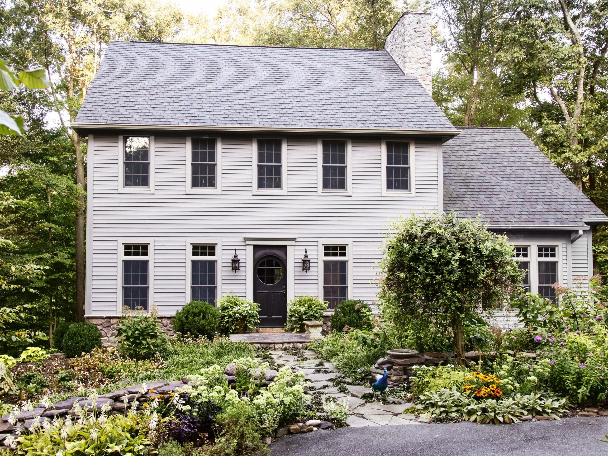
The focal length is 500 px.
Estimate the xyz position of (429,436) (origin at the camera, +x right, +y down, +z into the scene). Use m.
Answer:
(1.38, 2.29, 5.43)

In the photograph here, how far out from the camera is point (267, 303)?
12.8 metres

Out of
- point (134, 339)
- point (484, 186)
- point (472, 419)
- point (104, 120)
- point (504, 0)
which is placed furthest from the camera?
point (504, 0)

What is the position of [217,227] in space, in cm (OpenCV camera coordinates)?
(-218, 0, 1270)

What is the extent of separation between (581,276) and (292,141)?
24.4ft

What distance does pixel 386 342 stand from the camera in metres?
8.65

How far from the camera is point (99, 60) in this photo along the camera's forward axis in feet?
66.9

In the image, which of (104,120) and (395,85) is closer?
(104,120)

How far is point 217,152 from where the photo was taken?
12858 mm

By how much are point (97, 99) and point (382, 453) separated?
37.4ft

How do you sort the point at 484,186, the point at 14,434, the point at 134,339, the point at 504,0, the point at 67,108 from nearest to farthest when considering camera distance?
the point at 14,434
the point at 134,339
the point at 484,186
the point at 67,108
the point at 504,0

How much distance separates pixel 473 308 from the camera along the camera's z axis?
7250 mm

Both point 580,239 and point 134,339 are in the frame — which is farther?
point 580,239

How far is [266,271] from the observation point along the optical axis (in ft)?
42.3

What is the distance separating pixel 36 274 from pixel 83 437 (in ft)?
14.7

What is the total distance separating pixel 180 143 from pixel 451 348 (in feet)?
27.3

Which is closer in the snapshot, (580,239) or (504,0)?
(580,239)

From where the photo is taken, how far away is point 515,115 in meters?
23.7

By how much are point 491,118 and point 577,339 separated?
20.1 metres

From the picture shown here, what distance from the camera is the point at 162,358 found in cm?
927

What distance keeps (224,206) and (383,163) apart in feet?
14.2

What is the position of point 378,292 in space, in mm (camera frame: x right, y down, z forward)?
(1224, 1070, 8198)

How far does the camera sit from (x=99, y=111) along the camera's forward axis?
1253cm
